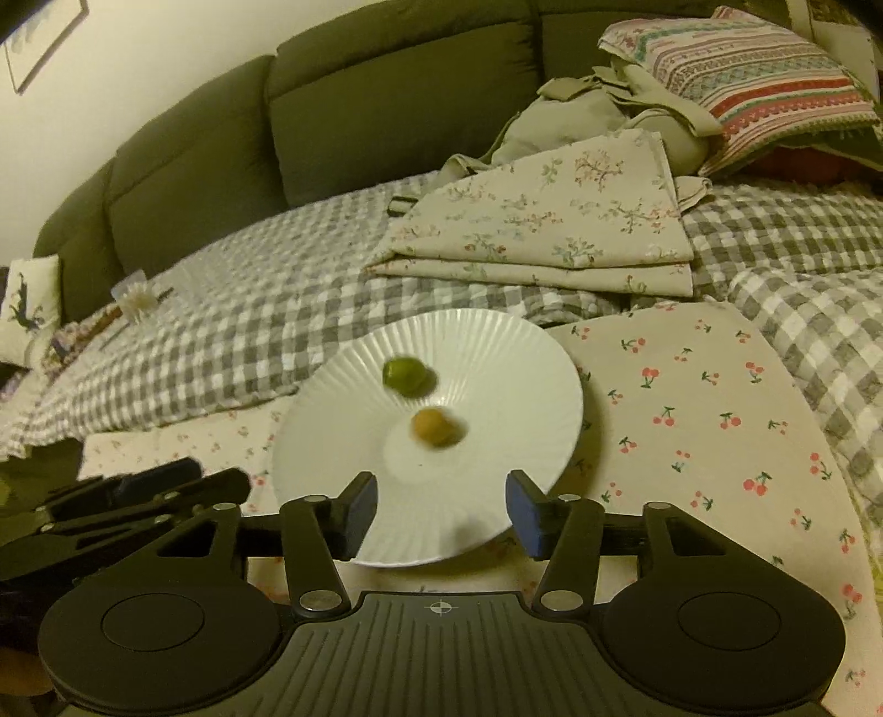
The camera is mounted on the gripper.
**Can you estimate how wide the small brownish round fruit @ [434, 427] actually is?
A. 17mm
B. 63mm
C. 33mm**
C.

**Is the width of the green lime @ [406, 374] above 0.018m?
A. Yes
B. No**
A.

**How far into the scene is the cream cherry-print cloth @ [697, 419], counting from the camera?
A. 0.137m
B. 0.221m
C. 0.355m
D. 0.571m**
B.

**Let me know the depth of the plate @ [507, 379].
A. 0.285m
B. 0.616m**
A.

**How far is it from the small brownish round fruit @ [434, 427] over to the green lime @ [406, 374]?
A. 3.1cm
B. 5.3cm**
B.

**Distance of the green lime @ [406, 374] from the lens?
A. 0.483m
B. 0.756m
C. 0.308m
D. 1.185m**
C.

